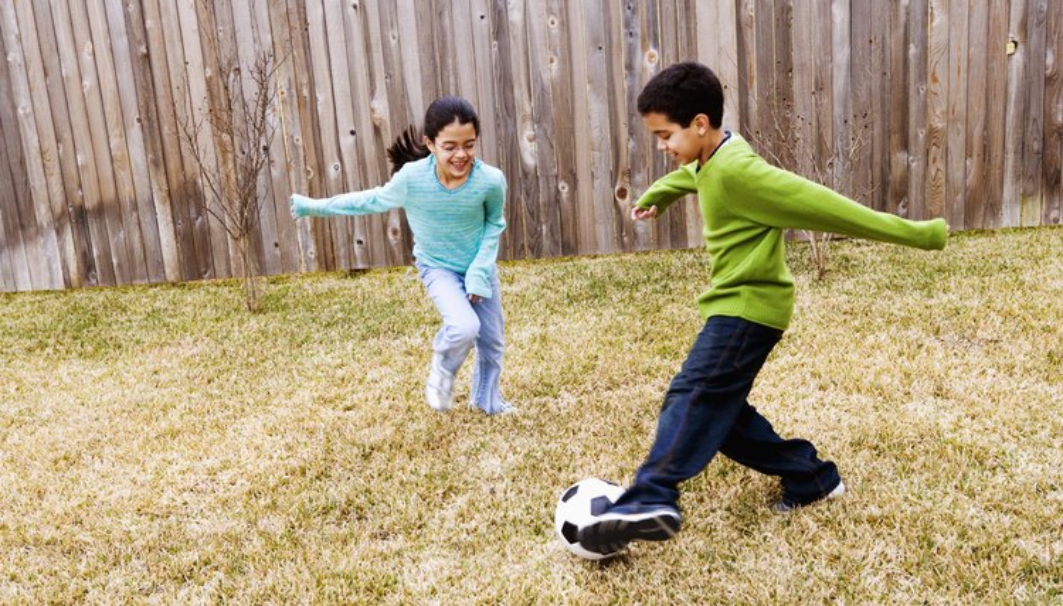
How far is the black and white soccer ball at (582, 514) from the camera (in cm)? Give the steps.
Edges: (591, 477), (591, 560)
Physical size ≈ 24.7 cm
Size in the image = 560 − 477 = 83 px
Focal length ≈ 790 px
Distance from the camera = focal length × physical size ÷ size in the image = 790 × 24.7 ÷ 83 = 235.1 cm
